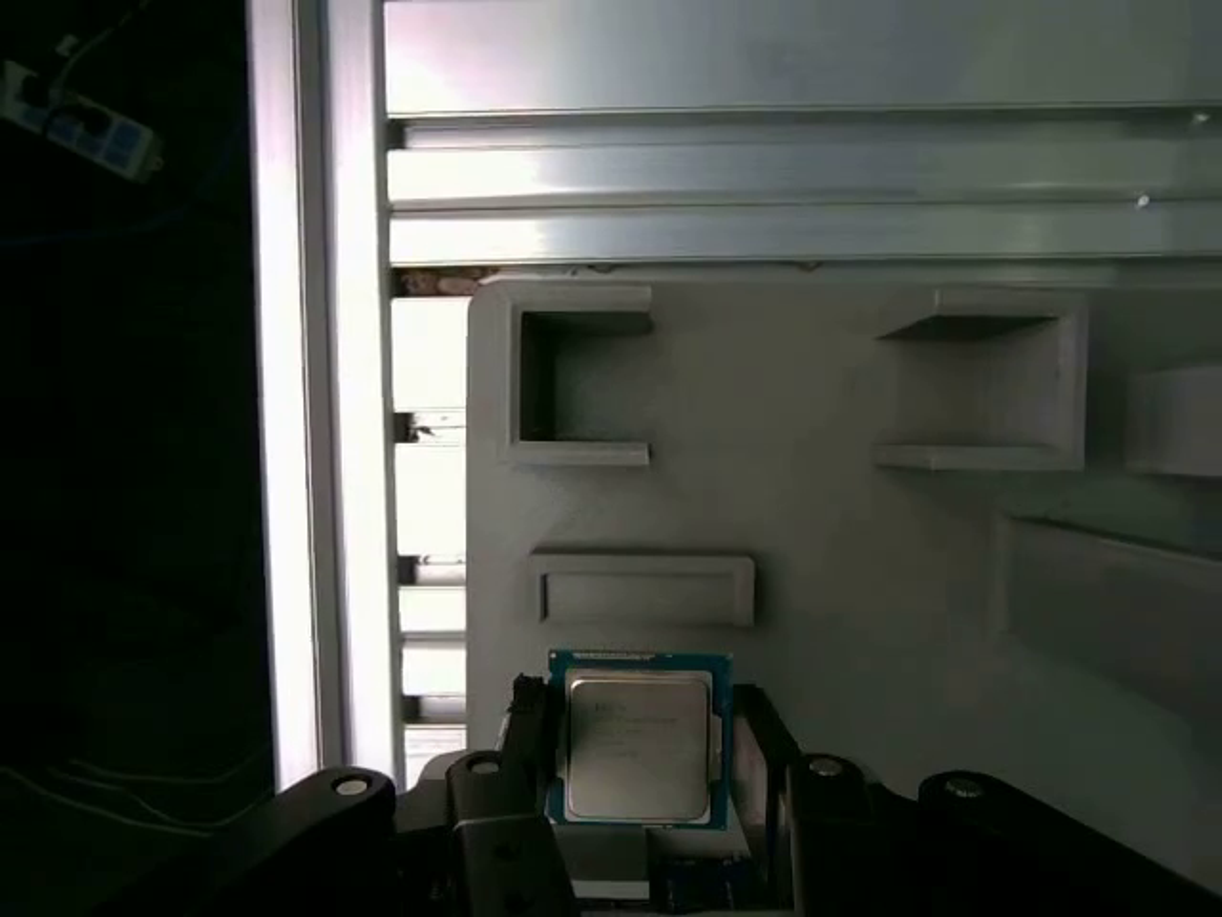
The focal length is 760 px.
For the low raised bar, the width is 0.019 metres.
A ruler laid along the low raised bar would read about 0.058 metres.
For the grey holder tray versus the cpu, the deeper object is the grey holder tray.
